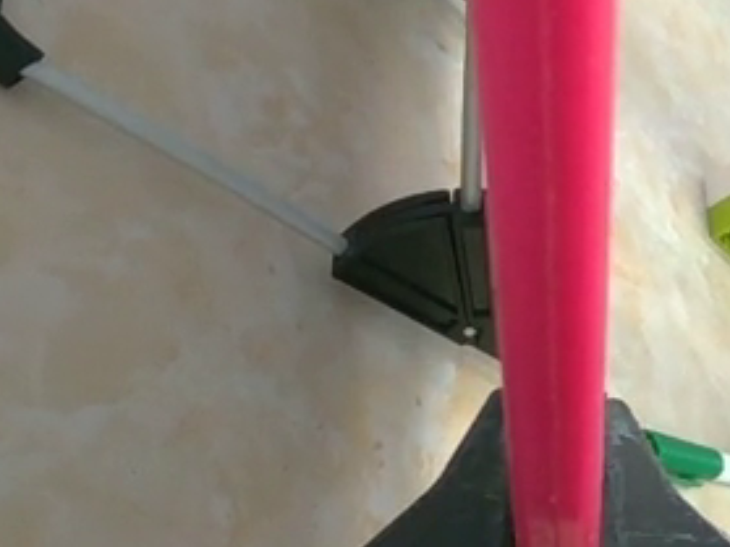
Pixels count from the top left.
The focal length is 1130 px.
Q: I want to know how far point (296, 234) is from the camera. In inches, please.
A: 11.5
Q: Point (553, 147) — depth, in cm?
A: 6.0
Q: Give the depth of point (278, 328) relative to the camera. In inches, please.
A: 10.7
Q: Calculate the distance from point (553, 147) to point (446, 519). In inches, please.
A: 1.8
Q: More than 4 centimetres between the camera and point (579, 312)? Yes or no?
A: yes
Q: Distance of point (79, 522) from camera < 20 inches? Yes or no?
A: yes
